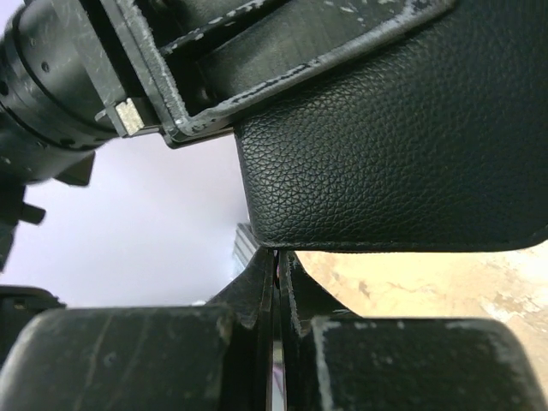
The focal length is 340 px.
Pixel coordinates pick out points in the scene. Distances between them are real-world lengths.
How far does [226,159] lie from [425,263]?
1.646 feet

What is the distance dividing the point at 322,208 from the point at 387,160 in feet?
0.083

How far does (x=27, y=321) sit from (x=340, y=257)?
1.221ft

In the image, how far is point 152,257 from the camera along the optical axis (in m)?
0.747

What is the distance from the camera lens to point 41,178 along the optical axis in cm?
17.2

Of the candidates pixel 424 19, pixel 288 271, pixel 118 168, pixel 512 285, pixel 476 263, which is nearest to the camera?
pixel 424 19

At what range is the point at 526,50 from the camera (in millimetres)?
83

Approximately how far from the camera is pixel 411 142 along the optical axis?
96 mm

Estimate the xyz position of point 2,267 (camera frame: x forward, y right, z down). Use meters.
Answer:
(0.204, -0.171, 0.035)

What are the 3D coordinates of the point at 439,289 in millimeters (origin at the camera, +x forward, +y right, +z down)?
(318, 151, 75)

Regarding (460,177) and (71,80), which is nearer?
(460,177)

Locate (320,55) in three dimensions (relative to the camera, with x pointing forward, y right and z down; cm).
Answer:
(9.2, 1.1, -4.3)

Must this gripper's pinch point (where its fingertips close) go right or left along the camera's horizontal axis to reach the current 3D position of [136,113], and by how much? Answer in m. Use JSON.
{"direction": "left", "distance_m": 0.039}

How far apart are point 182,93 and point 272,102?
0.028m

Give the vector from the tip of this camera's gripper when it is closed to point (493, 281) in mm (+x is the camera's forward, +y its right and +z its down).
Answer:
(124, 176, 40)

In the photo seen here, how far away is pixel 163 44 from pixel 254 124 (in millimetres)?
35

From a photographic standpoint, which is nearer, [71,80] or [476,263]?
[71,80]

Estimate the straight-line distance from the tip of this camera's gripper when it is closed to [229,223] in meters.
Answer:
0.661

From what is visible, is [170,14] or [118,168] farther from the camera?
[118,168]

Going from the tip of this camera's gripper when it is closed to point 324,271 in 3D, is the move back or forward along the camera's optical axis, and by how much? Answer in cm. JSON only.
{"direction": "forward", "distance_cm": 34.5}

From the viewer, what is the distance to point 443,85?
0.295ft

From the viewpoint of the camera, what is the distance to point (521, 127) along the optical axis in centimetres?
8.6

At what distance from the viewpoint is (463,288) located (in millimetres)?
296

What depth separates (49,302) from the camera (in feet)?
1.245

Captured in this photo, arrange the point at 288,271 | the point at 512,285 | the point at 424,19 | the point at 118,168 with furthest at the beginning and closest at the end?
1. the point at 118,168
2. the point at 512,285
3. the point at 288,271
4. the point at 424,19

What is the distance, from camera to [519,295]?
0.255 m

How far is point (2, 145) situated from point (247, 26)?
12.3cm
